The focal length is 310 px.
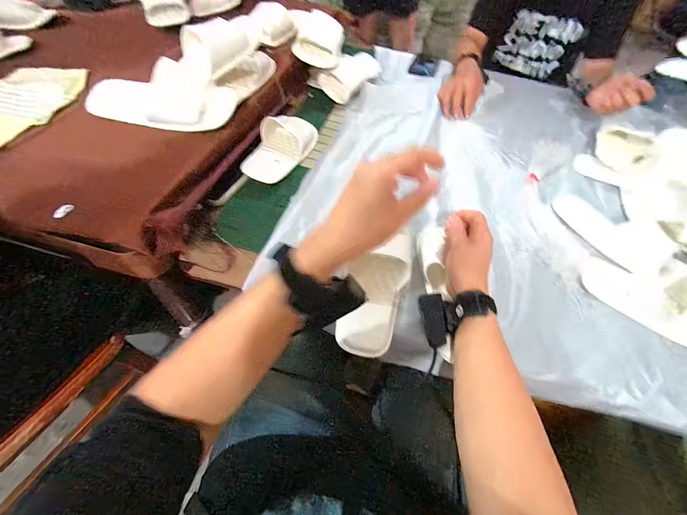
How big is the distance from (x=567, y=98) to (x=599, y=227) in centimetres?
55.2

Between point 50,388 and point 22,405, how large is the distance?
45 millimetres

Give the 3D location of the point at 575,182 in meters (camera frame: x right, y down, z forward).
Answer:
(0.489, -0.158, 0.654)

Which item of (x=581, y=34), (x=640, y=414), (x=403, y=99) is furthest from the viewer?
(x=581, y=34)

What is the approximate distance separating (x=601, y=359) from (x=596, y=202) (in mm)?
349

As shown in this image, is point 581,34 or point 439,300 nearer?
point 439,300

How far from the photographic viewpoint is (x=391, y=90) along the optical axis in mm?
779

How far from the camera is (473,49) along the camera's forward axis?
0.947 meters

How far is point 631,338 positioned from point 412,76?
0.858 metres

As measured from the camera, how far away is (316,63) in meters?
0.745

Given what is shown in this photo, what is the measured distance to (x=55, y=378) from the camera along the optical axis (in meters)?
0.592

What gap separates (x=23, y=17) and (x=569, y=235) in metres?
1.381

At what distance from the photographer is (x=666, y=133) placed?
0.740 metres

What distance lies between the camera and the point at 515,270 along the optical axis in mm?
504

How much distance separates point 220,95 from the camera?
0.529m

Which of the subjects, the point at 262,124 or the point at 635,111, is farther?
the point at 635,111

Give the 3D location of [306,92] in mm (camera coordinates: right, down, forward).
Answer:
(-95, -422, 791)

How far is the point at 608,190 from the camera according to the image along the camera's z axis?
2.118 feet

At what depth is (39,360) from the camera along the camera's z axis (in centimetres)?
56.3

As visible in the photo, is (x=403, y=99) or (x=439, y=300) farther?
(x=403, y=99)

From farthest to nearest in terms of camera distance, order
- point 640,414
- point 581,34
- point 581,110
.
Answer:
1. point 581,34
2. point 581,110
3. point 640,414

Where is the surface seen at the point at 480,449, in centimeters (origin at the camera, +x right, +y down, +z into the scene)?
(13.9, 19.5, 31.5)

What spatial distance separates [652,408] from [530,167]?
0.476 metres
